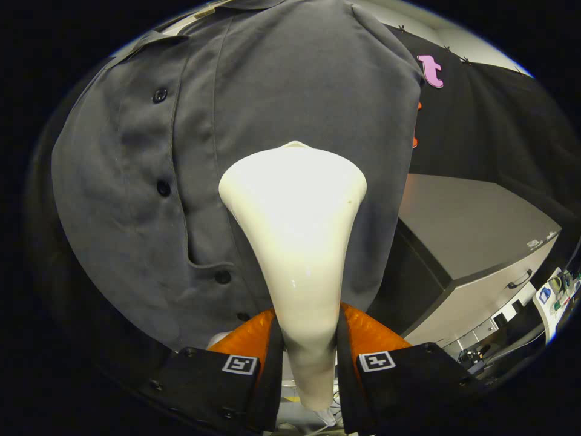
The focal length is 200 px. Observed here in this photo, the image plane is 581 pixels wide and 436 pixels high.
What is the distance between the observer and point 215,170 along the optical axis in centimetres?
15.0

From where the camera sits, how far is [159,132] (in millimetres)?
127

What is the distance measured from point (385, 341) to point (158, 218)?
0.20m

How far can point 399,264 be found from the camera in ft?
0.61

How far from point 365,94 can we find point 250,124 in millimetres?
97

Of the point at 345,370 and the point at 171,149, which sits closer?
the point at 345,370

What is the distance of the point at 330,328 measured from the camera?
0.338 ft

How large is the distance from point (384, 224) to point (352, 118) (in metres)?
0.11

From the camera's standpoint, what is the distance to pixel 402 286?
181 millimetres

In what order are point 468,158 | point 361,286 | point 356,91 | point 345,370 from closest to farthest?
1. point 345,370
2. point 356,91
3. point 361,286
4. point 468,158

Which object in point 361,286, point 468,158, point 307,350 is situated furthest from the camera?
point 468,158

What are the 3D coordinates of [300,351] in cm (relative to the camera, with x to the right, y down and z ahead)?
(0.4, 9.7, 9.9)

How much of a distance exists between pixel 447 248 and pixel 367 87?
0.18m

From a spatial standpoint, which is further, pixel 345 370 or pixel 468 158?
pixel 468 158

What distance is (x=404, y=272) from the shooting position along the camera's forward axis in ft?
0.58

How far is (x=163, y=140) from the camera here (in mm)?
130

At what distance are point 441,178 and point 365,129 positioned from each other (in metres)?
0.35

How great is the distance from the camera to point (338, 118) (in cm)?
13.5

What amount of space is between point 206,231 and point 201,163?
0.07 meters

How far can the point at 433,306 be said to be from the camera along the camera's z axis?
0.441 ft

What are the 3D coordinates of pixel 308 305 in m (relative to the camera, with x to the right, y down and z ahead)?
(0.010, 0.059, 0.106)

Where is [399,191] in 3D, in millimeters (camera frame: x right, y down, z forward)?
(89, -26, 144)

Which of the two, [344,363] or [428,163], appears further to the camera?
[428,163]
